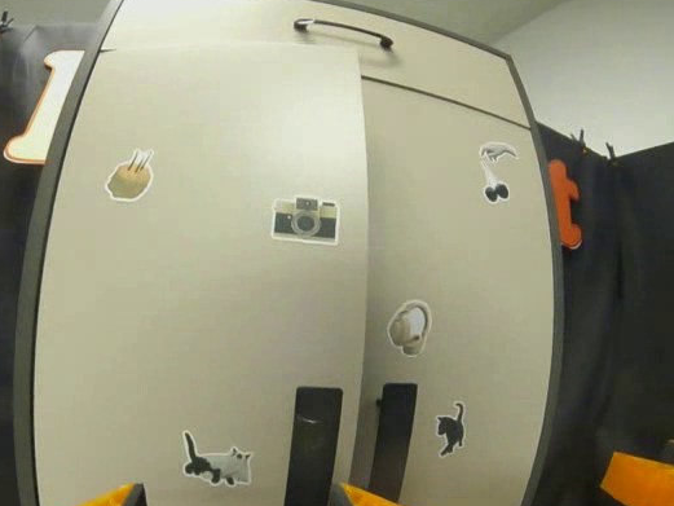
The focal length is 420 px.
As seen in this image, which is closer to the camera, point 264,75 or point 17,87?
point 264,75

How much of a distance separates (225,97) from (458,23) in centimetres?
185.4

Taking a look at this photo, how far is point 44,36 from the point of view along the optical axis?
0.606m

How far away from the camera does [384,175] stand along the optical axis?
1.167ft

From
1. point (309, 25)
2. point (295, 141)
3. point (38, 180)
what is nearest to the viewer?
point (295, 141)

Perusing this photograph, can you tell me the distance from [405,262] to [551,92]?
6.066 ft

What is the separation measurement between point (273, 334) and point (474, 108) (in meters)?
0.367

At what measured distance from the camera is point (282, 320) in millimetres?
210

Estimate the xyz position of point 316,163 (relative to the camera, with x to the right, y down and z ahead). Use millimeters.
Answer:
(-10, -57, 230)

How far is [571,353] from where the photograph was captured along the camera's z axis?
780 millimetres

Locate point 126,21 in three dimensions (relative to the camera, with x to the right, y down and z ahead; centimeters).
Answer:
(-19.7, -29.2, 33.4)

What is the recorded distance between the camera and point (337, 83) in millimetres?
251

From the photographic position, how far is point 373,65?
0.400 metres

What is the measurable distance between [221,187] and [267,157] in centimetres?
3.2

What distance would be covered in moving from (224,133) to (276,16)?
264 mm

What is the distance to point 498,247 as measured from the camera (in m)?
0.374

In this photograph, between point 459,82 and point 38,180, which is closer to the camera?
point 459,82

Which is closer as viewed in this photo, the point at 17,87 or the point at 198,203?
the point at 198,203

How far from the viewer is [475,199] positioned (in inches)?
14.89

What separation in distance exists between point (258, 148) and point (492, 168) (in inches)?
10.39

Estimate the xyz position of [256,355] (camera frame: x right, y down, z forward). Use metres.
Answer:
(-0.041, 0.060, 0.206)

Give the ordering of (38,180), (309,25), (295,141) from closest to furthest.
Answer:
(295,141) < (309,25) < (38,180)

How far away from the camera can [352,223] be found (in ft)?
0.737
